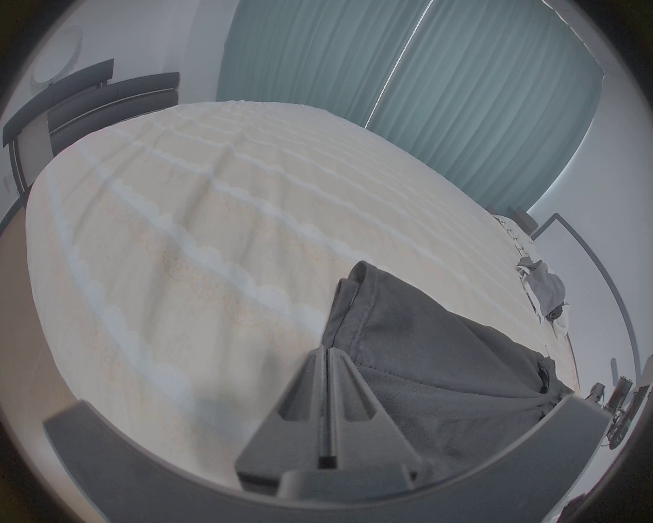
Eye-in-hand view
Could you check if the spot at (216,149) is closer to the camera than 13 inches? Yep.
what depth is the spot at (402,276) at 7.0 inches, roughly.
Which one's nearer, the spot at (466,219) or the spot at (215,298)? The spot at (215,298) is closest.
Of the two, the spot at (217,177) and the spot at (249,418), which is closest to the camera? Going with the spot at (249,418).
